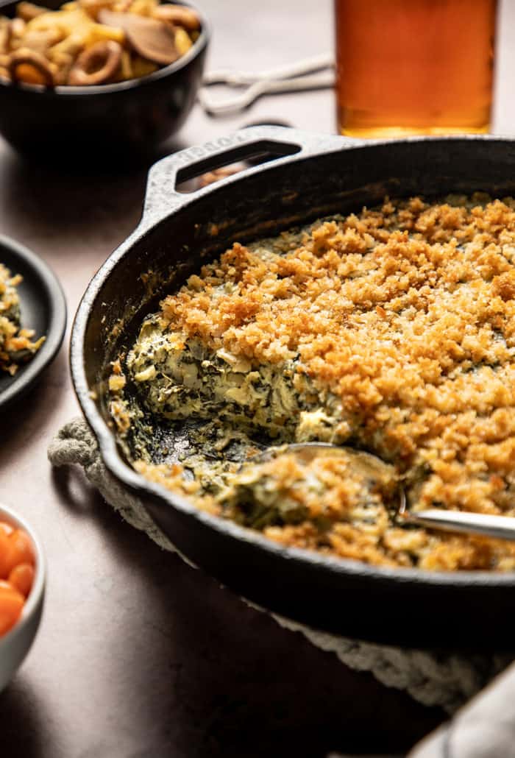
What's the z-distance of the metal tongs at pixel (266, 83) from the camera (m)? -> It's about 0.944 m away.
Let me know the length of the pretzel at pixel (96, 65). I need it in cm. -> around 3.6 cm
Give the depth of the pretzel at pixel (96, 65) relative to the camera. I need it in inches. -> Maybe 33.0 in.
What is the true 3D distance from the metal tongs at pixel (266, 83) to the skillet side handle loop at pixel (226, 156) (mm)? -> Around 241 mm.
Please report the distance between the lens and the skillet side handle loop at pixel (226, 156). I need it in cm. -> It's about 71.8 cm away.
